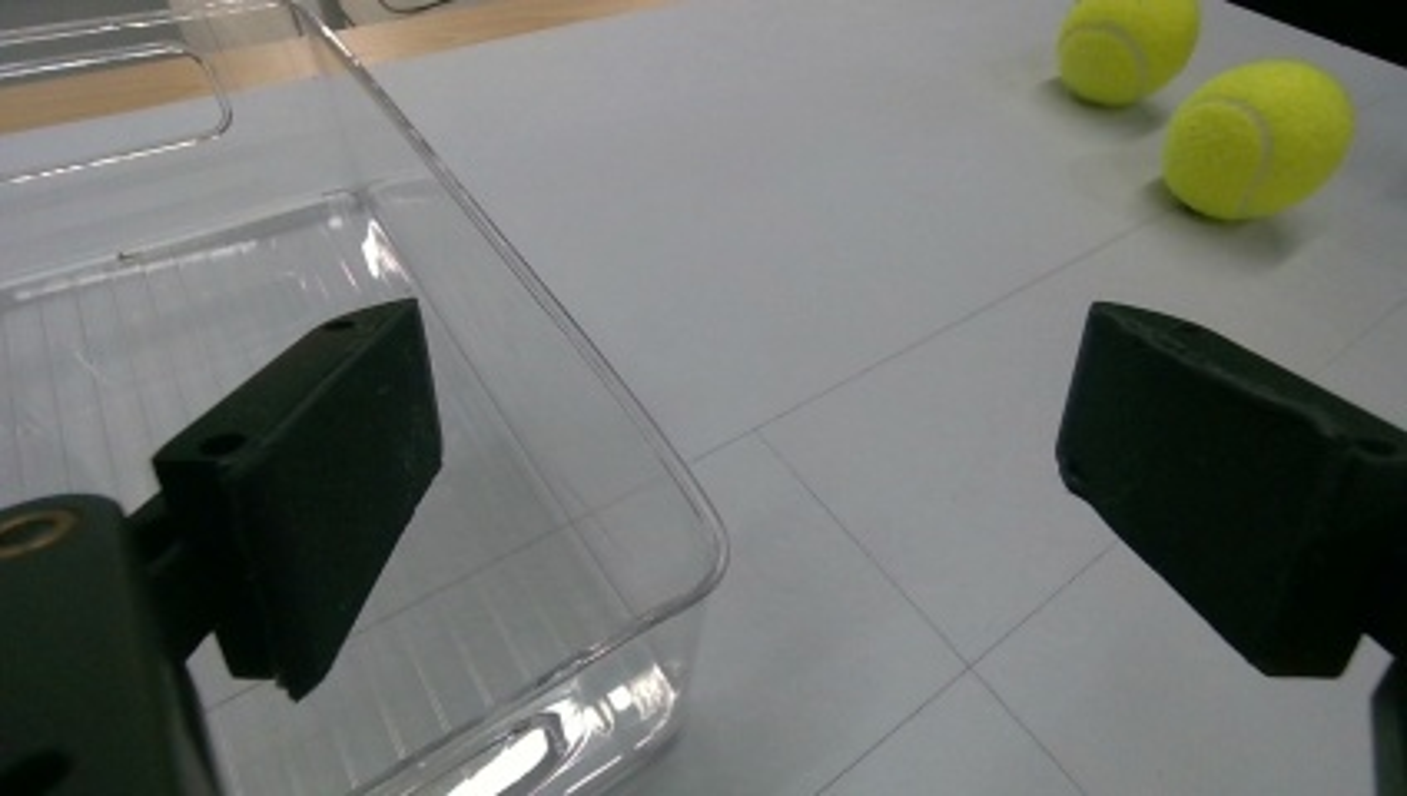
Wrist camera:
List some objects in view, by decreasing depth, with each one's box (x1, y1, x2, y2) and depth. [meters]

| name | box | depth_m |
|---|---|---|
| yellow tennis ball | [1059, 0, 1201, 106] | 0.370 |
| yellow tennis ball | [1161, 60, 1354, 219] | 0.294 |
| clear plastic container | [0, 3, 727, 796] | 0.272 |

